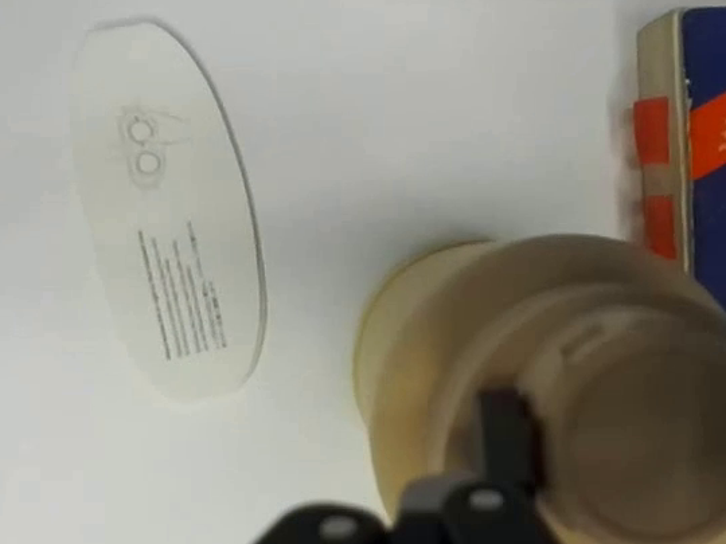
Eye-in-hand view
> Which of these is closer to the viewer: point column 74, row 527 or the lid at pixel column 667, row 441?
the lid at pixel column 667, row 441
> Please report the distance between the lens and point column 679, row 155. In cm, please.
around 37 cm
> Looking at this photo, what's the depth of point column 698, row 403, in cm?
around 15 cm
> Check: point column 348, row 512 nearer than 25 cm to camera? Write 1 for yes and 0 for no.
1
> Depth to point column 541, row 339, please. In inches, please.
around 7 in
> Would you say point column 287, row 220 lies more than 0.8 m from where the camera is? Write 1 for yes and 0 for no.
0
